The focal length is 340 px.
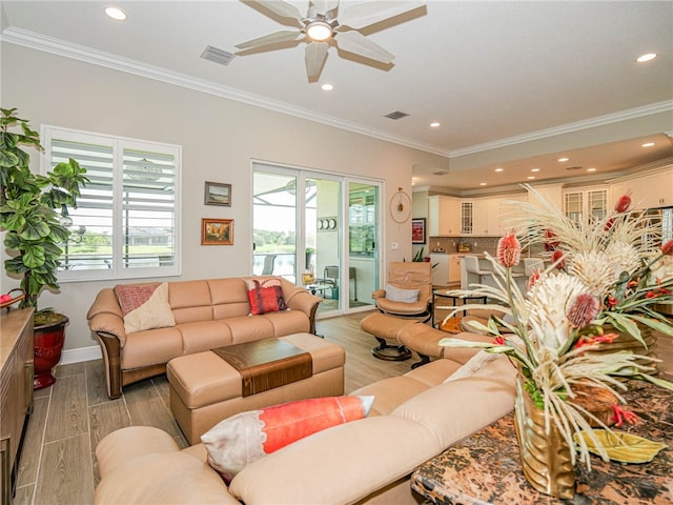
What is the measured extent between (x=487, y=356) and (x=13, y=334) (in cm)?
252

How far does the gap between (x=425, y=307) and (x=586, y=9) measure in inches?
126

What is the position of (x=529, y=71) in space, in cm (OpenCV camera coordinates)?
(212, -199, 370)

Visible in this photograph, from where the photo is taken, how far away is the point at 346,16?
2.29m

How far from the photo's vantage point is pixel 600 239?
108 cm

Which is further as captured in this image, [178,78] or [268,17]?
[178,78]

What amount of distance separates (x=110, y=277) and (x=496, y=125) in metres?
5.81

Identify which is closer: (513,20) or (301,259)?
(513,20)

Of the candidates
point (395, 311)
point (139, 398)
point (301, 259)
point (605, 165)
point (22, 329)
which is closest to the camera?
point (22, 329)

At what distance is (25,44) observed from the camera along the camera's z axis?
3166 millimetres

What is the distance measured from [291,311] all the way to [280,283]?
0.43 meters

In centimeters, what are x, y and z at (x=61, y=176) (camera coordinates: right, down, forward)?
(-237, -66, 290)

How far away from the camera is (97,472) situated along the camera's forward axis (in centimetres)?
186

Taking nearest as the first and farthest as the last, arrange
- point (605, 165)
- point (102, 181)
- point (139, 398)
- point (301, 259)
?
point (139, 398), point (102, 181), point (301, 259), point (605, 165)

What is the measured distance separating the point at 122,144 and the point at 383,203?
3.97m

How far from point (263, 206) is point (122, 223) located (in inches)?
69.8

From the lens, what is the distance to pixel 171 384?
2238 mm

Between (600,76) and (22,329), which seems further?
(600,76)

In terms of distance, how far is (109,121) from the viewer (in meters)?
3.58

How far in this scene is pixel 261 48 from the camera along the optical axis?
331 centimetres

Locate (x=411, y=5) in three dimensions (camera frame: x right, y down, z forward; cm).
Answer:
(50, -164, 224)

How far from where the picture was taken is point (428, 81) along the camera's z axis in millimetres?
3982

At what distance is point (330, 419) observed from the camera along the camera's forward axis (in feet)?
3.25
